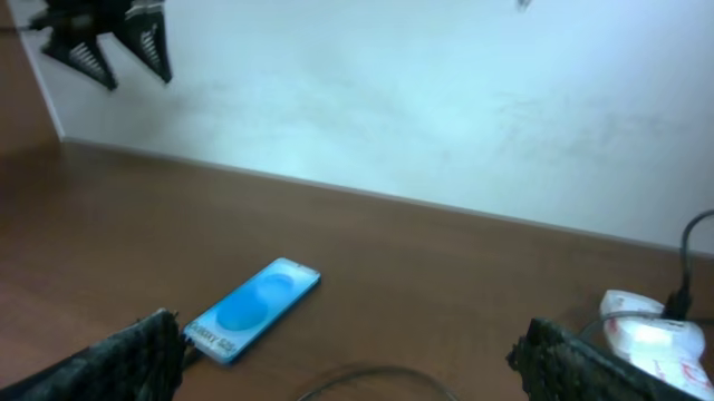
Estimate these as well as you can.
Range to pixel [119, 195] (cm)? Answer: roughly 65.9 centimetres
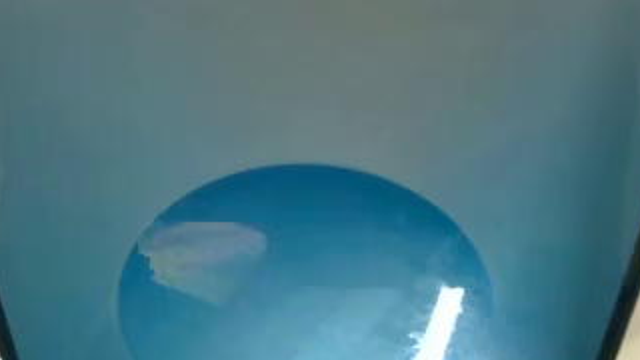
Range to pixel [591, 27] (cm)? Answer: roughly 6.8 centimetres
